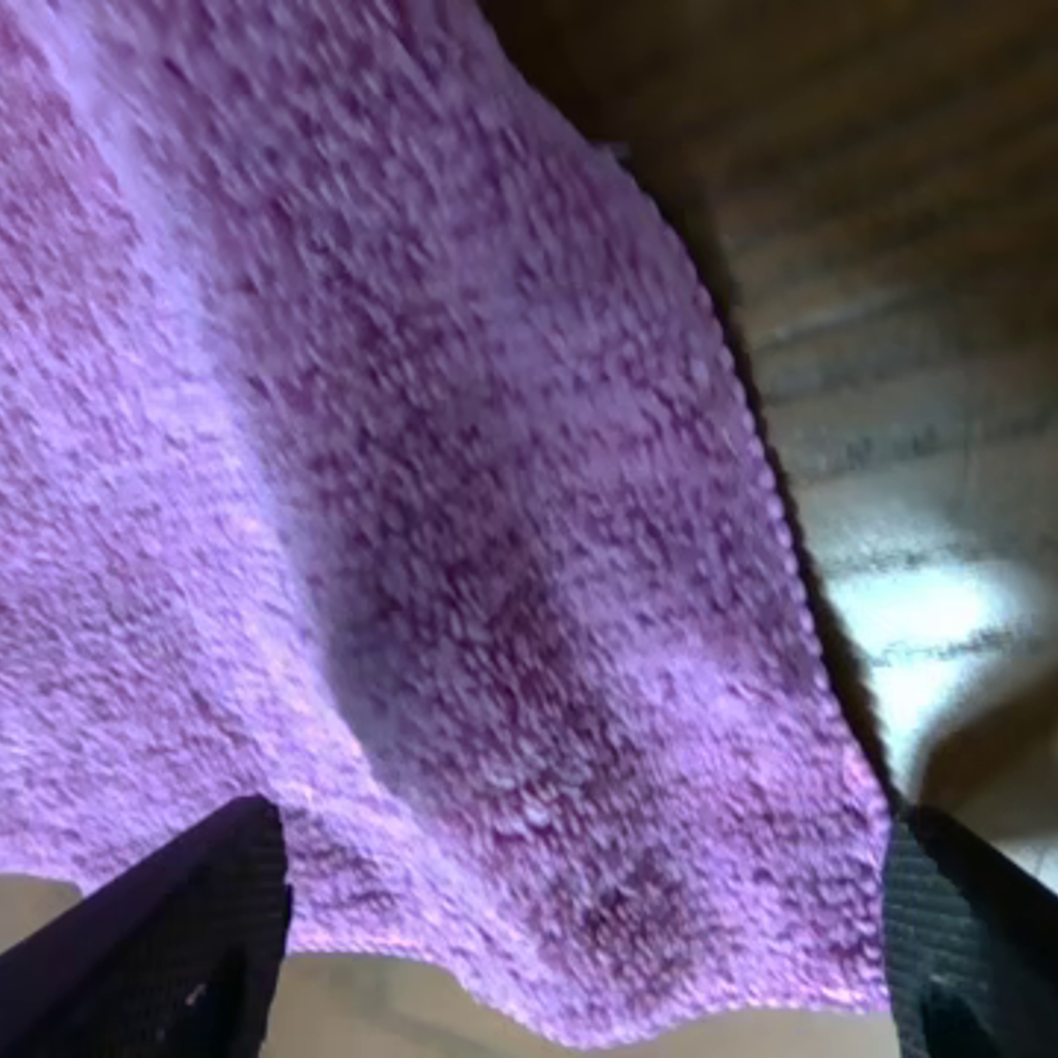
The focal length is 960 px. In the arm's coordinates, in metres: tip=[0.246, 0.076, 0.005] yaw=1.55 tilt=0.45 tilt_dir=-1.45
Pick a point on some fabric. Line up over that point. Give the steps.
Fabric: at (213, 474)
Where the gripper would land: (615, 812)
Gap right in the picture ≈ -0.060 m
Gap up in the picture ≈ 0.024 m
Picture right, in the arm's axes = (cos(yaw), sin(yaw)) = (cos(1.55), sin(1.55)) = (0.021, 1.000)
Picture up, in the arm's axes = (-sin(yaw), cos(yaw)) = (-1.000, 0.021)
Move = gap right · picture right + gap up · picture up = -0.060 · (0.021, 1.000) + 0.024 · (-1.000, 0.021) = (-0.025, -0.059) m
New position = tip + move = (0.246, 0.076) + (-0.025, -0.059) = (0.221, 0.017) m
Length of the move = √((-0.025)² + (-0.059)²) = 0.064 m
Lined up before moving (within 0.02 m)? 0.064 ≥ 0.02, so no
